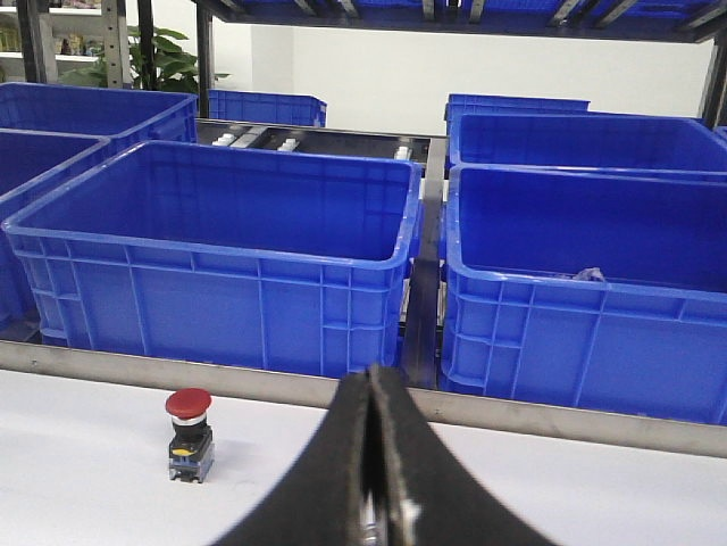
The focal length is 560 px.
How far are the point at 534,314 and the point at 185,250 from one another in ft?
1.13

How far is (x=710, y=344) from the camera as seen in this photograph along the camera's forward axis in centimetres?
51.9

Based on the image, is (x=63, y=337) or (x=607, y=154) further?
(x=607, y=154)

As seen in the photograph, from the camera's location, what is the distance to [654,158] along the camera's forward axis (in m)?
1.04

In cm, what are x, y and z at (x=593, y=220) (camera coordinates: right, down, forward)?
(32.9, -5.6, 79.3)

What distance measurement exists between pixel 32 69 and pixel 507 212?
117.4cm

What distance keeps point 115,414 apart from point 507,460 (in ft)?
1.32

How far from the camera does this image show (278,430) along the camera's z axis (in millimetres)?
573

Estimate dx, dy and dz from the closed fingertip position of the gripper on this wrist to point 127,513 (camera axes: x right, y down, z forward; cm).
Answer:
(-19.4, 17.7, 34.9)

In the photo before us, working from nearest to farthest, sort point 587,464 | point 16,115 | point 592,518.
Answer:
point 592,518 < point 587,464 < point 16,115

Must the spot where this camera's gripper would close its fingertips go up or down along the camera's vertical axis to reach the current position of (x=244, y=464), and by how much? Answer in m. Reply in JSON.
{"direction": "down", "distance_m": 0.158}

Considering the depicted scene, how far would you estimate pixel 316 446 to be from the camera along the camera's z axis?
0.277 feet

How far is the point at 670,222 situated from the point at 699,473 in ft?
1.19

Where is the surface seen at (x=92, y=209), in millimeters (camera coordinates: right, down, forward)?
(-344, -64, 725)

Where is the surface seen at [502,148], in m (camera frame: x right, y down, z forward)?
(0.273, -0.214, 1.075)

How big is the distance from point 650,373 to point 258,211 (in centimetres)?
57.3

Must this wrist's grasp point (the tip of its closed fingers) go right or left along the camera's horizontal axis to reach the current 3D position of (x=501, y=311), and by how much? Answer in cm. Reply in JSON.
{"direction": "right", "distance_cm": 13.3}

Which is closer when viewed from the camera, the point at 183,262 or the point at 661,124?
the point at 183,262

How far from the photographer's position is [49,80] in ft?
4.42

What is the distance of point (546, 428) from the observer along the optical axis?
0.58 m

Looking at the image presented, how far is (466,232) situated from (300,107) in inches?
58.34

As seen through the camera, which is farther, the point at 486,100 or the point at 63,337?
the point at 486,100

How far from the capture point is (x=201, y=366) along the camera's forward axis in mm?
621

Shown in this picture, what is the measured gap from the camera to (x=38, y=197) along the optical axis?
69.9 cm

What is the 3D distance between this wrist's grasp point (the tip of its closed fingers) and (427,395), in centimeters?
49.1

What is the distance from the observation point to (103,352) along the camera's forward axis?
2.093ft

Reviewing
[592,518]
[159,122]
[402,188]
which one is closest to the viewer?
[592,518]
